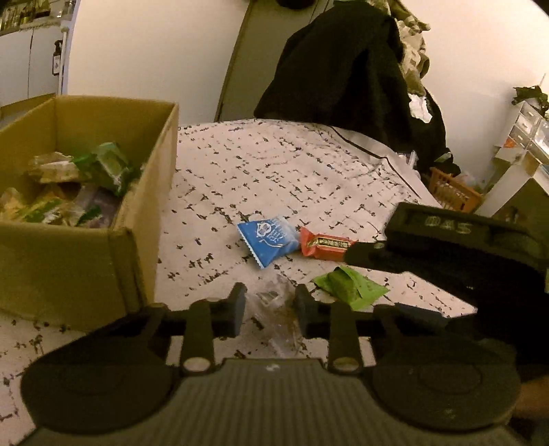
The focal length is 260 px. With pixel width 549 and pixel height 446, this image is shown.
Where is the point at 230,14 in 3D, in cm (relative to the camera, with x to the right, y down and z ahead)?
(-22.5, -116.1, 100.8)

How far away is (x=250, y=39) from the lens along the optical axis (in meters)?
1.12

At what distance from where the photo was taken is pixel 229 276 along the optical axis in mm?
198

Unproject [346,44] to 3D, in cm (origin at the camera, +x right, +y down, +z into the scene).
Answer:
(15.1, -37.4, 40.2)

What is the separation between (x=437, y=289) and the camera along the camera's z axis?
25.0 centimetres

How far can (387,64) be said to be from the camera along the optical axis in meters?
0.43

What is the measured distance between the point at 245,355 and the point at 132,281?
9.2 cm

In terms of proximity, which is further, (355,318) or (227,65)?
(227,65)

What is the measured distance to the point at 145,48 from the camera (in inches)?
34.05

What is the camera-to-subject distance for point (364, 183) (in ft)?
1.27

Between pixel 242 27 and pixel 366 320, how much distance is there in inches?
62.11

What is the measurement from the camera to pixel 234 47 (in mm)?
1191

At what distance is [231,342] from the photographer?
15.5 centimetres

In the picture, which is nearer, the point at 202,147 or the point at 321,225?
the point at 321,225

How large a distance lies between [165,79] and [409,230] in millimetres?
1369

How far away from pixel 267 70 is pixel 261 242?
1229mm

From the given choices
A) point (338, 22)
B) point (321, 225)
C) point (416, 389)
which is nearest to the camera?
point (416, 389)
